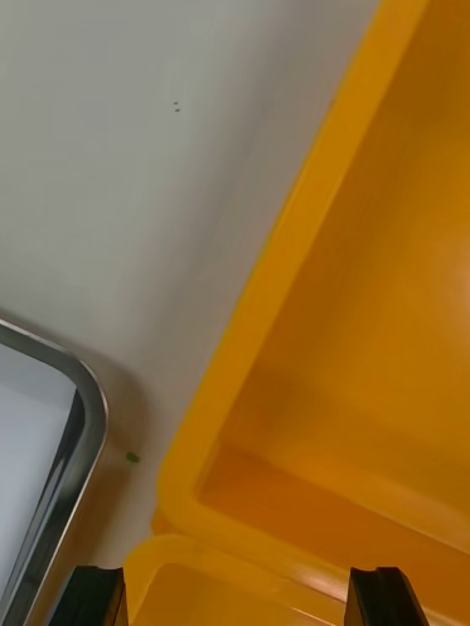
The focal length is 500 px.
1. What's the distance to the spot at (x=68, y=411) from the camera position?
The camera is 0.273 m from the spot at (x=68, y=411).
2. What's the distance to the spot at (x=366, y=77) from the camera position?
The camera is 0.189 m from the spot at (x=366, y=77).
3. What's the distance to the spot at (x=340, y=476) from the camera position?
The camera is 0.275 m from the spot at (x=340, y=476).
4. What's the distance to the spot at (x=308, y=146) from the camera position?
The camera is 0.256 m from the spot at (x=308, y=146).
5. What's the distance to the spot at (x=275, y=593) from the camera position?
The camera is 0.217 m from the spot at (x=275, y=593).
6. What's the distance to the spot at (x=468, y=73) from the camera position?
The camera is 0.248 m from the spot at (x=468, y=73).
